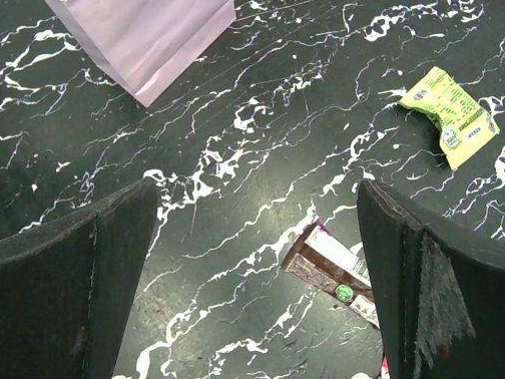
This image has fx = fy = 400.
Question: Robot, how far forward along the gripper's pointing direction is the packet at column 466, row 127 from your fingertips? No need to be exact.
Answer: It's 0.20 m.

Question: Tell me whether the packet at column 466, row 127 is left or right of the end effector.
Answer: My answer: right.

